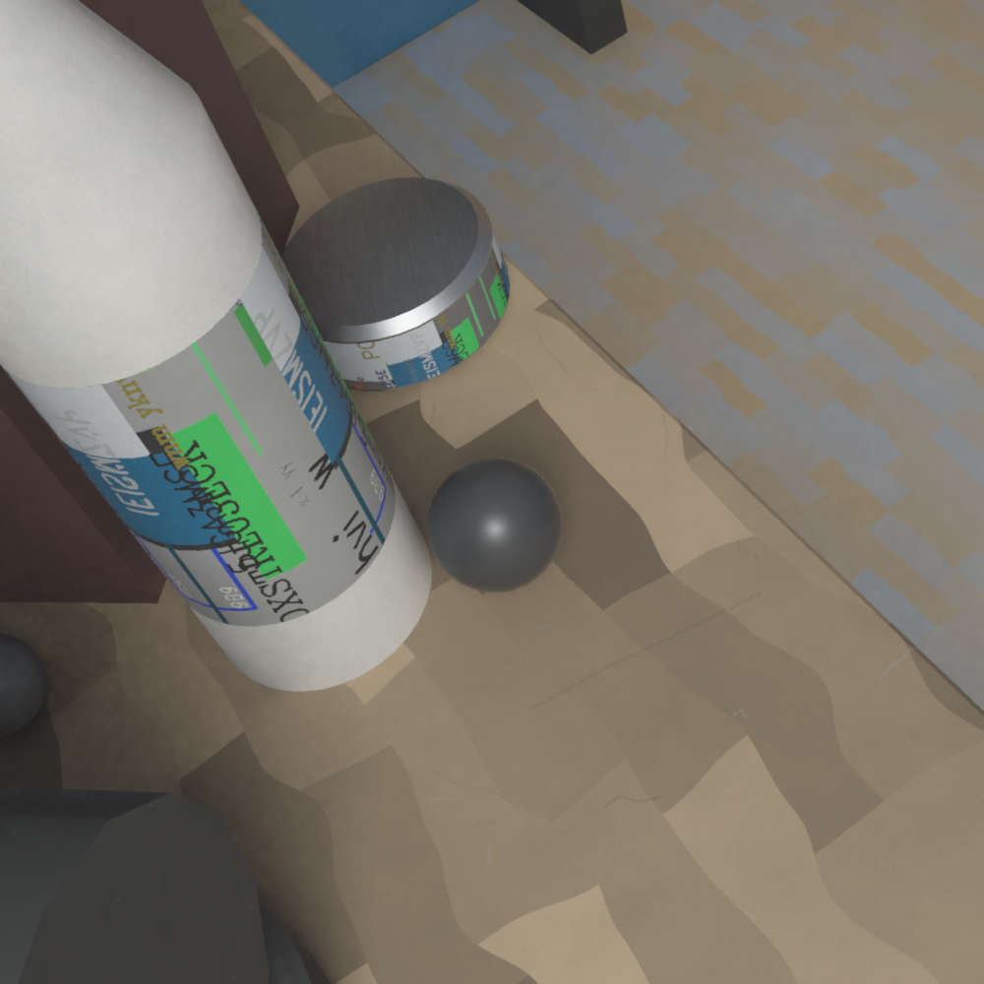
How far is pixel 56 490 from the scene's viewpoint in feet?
1.470

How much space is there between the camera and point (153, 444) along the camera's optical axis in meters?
0.361

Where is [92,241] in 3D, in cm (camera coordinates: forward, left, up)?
(31.4, 8.8, 5.5)

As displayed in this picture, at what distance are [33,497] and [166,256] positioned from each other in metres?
0.156

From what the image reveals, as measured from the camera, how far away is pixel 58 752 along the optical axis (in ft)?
1.541

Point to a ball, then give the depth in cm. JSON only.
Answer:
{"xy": [495, 524], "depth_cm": 43.1}

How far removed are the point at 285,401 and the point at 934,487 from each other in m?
1.279

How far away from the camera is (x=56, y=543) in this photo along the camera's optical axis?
47.5 cm

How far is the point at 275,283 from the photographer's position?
0.365 metres

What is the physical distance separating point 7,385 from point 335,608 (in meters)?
0.116

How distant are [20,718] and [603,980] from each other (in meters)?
0.209

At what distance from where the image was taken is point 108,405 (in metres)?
0.350

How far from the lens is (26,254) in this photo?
31.3cm

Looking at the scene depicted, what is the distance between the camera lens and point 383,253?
20.64 inches

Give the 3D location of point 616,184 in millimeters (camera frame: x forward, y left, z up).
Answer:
(1967, -171, 423)

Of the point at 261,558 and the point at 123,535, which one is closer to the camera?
the point at 261,558

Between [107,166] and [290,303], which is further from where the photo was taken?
[290,303]
